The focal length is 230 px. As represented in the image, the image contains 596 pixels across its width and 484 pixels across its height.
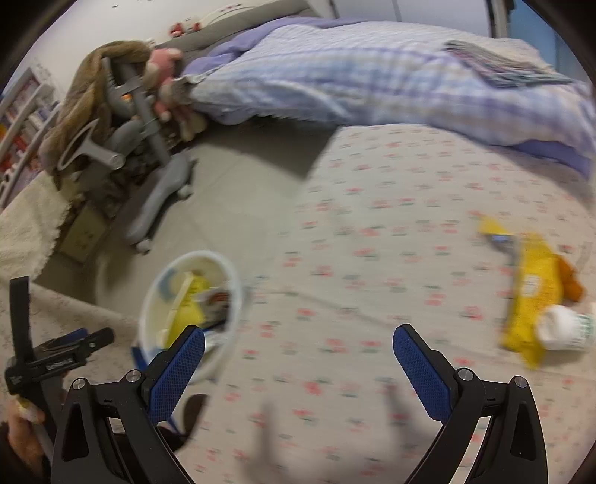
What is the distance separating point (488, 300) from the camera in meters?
0.153

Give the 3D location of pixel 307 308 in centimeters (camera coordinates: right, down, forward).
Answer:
(0.7, 4.3, 21.1)

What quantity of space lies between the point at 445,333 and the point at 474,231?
4.41 inches

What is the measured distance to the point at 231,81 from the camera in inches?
25.86

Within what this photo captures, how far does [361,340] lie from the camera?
179 mm

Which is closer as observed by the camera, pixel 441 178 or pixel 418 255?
pixel 418 255

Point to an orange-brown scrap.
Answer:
(570, 283)

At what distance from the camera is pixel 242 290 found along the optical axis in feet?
0.845

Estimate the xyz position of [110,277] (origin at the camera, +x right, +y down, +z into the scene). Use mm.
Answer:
(-1006, 82, 920)

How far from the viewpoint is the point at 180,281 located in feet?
1.091

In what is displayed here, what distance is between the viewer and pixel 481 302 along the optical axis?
155 millimetres

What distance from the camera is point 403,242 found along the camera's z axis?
20.7 centimetres

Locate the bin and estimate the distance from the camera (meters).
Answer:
(231, 272), 0.269 meters

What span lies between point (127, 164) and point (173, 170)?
60.6 centimetres

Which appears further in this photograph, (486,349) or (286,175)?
(286,175)

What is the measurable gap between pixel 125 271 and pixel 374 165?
114.0cm

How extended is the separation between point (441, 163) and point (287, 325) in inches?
10.75

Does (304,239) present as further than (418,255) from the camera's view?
Yes

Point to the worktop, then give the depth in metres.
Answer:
(373, 223), 0.228 metres

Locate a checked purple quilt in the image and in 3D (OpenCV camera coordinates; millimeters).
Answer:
(373, 75), at (145, -369, 324)

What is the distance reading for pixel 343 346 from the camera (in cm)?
18.1

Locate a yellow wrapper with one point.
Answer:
(533, 294)
